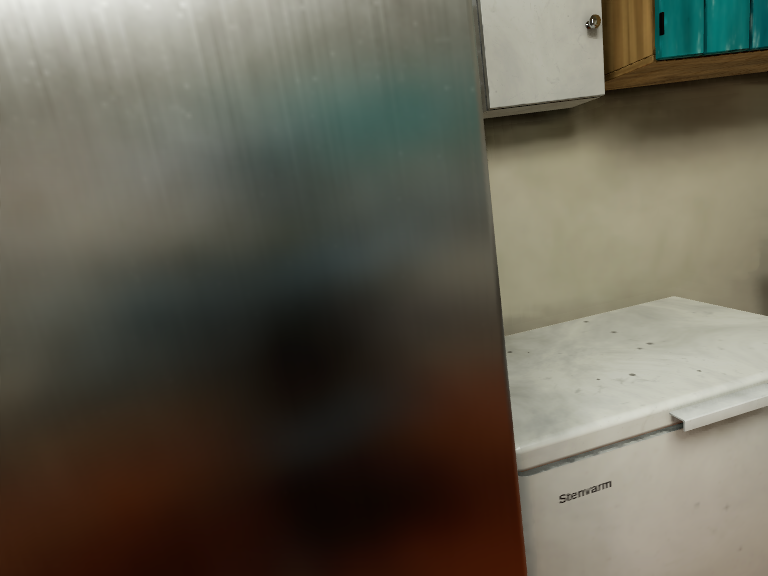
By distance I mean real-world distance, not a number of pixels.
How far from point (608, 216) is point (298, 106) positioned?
1359 mm

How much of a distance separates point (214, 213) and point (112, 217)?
8.6 centimetres

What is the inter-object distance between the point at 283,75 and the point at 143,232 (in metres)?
0.193

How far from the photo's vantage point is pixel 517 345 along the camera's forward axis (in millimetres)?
1204

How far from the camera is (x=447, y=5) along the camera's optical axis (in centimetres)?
41.2

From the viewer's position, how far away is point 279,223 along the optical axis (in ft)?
1.348

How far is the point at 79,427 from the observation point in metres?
0.401

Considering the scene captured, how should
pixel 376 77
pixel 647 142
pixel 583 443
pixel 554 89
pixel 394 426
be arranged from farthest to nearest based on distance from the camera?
pixel 647 142 → pixel 554 89 → pixel 583 443 → pixel 394 426 → pixel 376 77

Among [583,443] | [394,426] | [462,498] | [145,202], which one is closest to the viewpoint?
[145,202]

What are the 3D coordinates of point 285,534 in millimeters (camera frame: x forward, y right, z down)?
(470, -109, 274)

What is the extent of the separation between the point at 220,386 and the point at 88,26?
1.096ft

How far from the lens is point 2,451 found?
0.390 meters

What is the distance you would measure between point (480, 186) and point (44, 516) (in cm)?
54.4

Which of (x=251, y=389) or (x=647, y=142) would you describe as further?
(x=647, y=142)

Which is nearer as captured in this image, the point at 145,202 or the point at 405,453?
the point at 145,202

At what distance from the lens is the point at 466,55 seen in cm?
42.4

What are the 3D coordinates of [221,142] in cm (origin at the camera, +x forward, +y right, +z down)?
(38.7, -14.9, -13.3)

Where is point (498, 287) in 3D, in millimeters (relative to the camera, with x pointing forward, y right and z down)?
(480, 130, -1)

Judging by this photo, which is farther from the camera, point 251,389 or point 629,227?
point 629,227

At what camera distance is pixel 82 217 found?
372 mm

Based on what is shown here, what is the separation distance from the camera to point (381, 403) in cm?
46.9

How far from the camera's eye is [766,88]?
151.1cm

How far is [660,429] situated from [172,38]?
1.009 metres
